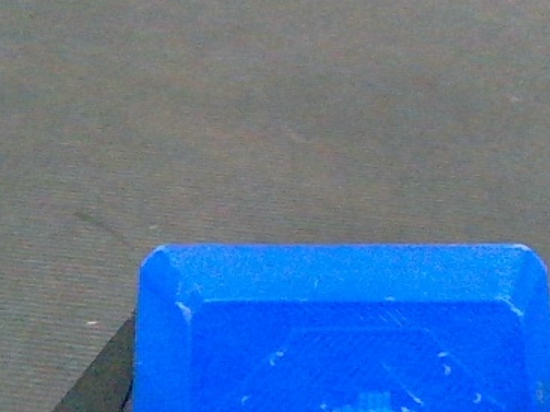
larger camera distance the spot at pixel x=352, y=60 or the spot at pixel x=496, y=265: The spot at pixel x=352, y=60.
the spot at pixel x=484, y=77 observed depth: 15.3 inches.
lens-to-spot at pixel x=520, y=411 distance: 2.6 inches.
viewer distance to the spot at pixel x=296, y=30: 16.0 inches.
distance from camera to the spot at pixel x=139, y=340: 2.8 inches.
measured depth of the spot at pixel x=292, y=8: 16.5 inches.
